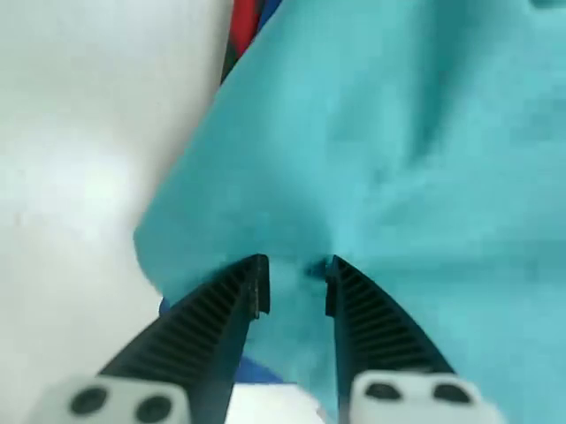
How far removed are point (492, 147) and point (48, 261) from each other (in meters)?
0.209

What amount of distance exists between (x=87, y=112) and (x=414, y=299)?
16.2cm

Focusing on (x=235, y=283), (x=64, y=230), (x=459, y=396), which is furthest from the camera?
(x=64, y=230)

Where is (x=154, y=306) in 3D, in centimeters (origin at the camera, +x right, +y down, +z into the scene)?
(-6.5, 5.3, 21.2)

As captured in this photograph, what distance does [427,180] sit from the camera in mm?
155

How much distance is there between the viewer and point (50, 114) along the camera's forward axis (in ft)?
0.582

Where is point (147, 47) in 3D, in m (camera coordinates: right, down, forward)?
(-0.054, -0.066, 0.168)

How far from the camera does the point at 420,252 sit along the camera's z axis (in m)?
0.164

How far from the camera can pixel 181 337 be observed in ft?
0.307

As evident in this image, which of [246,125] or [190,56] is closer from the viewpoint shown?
[246,125]

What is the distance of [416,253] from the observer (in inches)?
6.45

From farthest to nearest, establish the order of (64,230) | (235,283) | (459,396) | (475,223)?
(64,230), (475,223), (235,283), (459,396)

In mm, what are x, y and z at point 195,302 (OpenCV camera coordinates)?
(-22, 26, 108)

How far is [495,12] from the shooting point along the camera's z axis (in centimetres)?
13.2

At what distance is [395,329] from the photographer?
0.097 m

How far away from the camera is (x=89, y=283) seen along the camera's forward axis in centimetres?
20.7

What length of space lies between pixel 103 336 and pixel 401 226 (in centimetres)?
16.6

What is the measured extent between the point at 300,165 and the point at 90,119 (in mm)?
100

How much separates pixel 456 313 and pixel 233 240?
0.322 feet

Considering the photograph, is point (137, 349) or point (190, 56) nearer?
point (137, 349)

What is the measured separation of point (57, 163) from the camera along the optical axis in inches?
7.29

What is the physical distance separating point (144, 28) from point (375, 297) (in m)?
0.138

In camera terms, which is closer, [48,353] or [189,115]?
[189,115]
